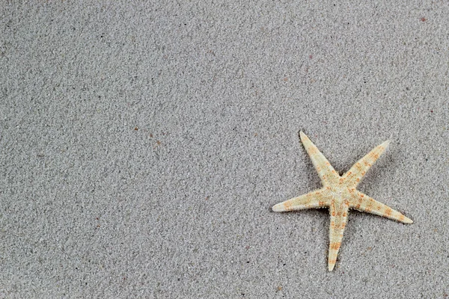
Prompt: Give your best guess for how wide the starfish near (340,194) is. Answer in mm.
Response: roughly 61mm

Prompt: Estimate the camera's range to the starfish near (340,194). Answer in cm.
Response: roughly 26.4cm

